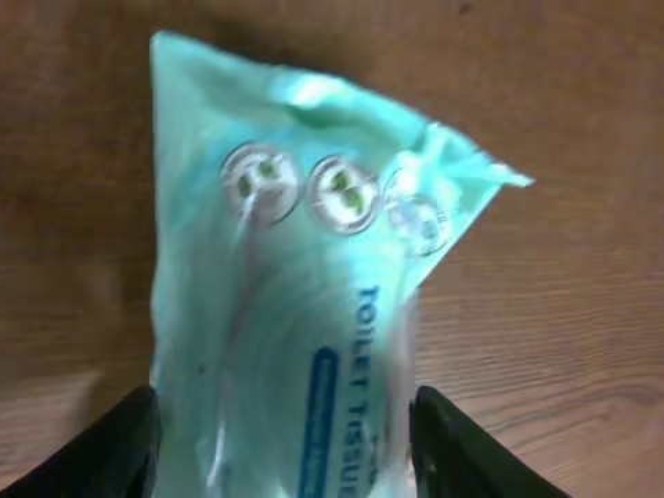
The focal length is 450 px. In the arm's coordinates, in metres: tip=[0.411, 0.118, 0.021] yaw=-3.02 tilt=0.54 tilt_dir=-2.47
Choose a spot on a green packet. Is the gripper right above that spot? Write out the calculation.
Green packet: at (324, 191)
Spot straight below the gripper: (277, 412)
Error right in the image ≈ 0.004 m
Error up in the image ≈ 0.046 m
Image right, in the arm's axes = (cos(yaw), sin(yaw)) = (cos(-3.02), sin(-3.02)) = (-0.993, -0.121)
Image up, in the arm's axes = (-sin(yaw), cos(yaw)) = (0.121, -0.993)
Move = error right * image right + error up * image up = 0.004 * (-0.993, -0.121) + 0.046 * (0.121, -0.993) = (0.002, -0.046) m
Goal = tip + move = (0.411, 0.118) + (0.002, -0.046) = (0.413, 0.072) m
Length of the move = sqrt(0.002^2 + (-0.046)^2) = 0.046 m
Lined up (within 0.02 m)? 0.046 >= 0.02, so no
